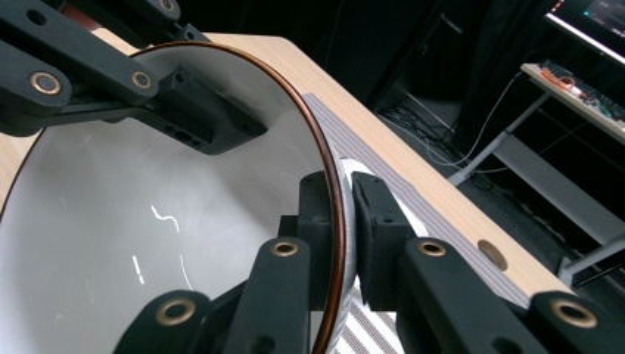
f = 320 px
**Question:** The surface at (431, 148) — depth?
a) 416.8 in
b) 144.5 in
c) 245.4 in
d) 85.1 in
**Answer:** d

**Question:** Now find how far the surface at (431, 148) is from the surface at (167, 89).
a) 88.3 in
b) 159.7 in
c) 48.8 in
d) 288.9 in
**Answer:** a

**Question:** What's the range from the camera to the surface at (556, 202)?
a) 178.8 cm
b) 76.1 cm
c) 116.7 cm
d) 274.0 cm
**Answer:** a

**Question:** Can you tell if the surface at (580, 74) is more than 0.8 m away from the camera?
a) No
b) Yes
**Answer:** b

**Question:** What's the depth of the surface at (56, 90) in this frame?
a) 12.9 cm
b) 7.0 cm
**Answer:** b

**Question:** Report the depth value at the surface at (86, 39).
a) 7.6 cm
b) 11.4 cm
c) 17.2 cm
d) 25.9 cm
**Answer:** a

